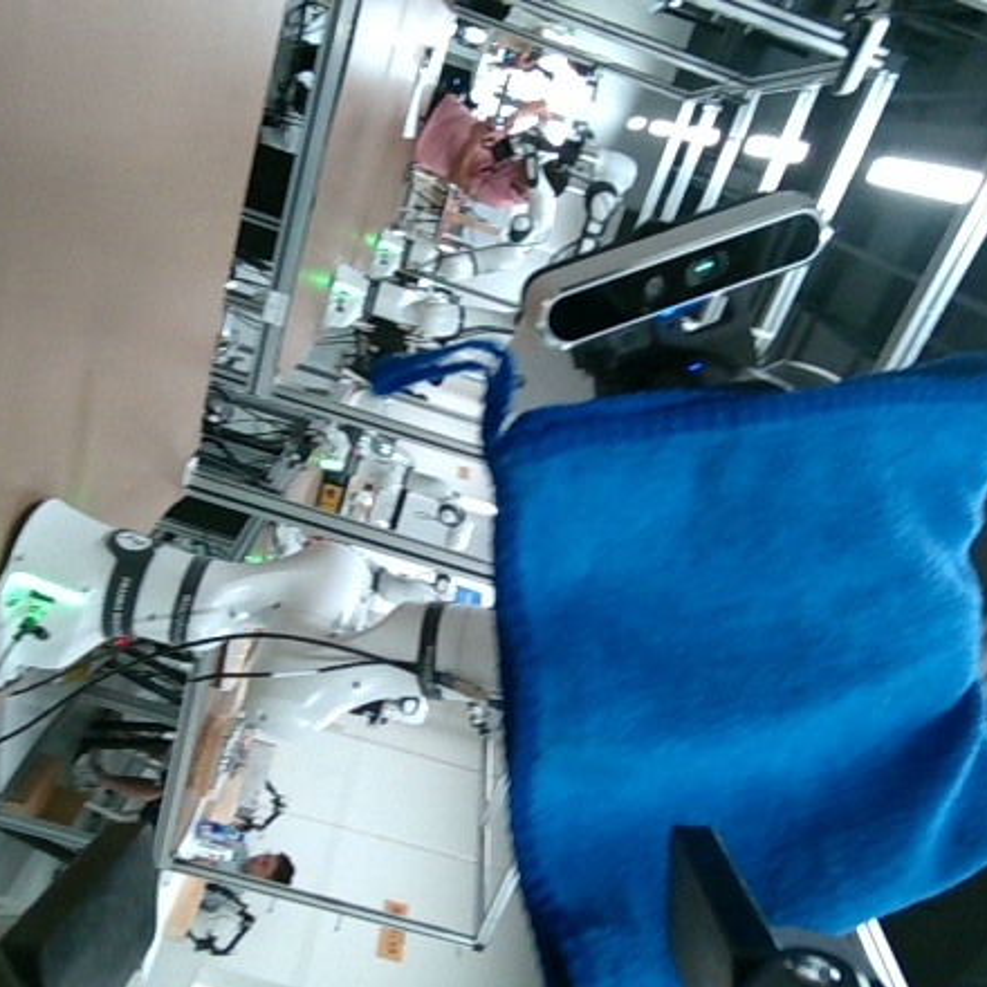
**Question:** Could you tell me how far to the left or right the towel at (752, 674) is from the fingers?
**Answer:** 8 cm to the right

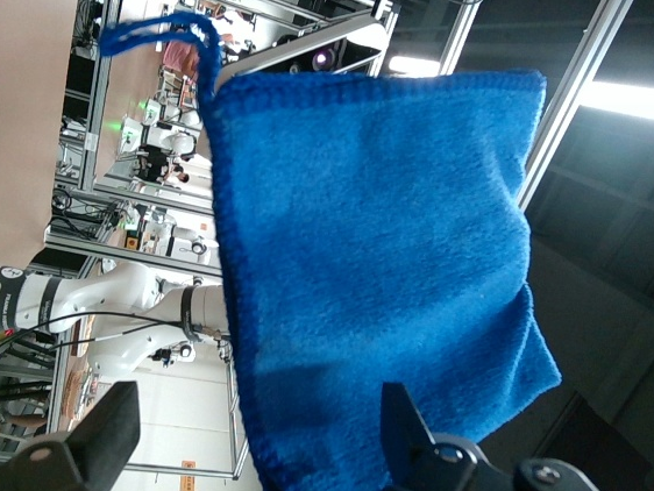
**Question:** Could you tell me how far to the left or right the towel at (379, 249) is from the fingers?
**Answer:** 4 cm to the right

